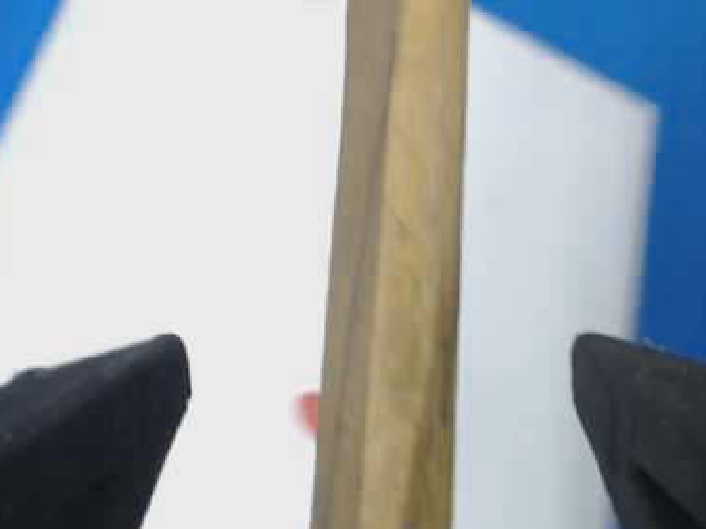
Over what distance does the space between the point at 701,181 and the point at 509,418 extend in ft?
0.50

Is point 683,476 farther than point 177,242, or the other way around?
point 177,242

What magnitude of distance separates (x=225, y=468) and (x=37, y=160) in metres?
0.11

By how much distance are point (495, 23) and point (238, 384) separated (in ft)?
0.68

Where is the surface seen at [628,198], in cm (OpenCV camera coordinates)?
(10.7, -2.6, 48.2)

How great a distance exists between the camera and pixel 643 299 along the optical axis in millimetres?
463

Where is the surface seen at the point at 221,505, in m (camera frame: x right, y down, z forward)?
(-0.035, 0.065, 0.336)

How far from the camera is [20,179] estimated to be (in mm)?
375

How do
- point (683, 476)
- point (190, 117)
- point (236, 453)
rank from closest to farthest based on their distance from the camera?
point (683, 476), point (236, 453), point (190, 117)

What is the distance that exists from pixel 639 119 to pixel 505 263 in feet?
0.35

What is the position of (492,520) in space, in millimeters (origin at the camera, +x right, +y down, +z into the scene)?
(44, 81, 393)

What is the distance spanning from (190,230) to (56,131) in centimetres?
5.1

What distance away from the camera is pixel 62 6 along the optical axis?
408 millimetres

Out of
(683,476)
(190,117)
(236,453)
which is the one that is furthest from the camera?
(190,117)

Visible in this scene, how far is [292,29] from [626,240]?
14.8 cm

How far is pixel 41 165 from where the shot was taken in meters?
0.38

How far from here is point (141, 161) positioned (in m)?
0.40

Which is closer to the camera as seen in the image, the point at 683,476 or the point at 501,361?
the point at 683,476

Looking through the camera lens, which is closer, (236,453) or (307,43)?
(236,453)

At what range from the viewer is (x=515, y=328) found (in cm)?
43.1

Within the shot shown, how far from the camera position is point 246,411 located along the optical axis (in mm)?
351

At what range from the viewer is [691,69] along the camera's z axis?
532 millimetres

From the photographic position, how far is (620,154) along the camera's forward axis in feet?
1.61
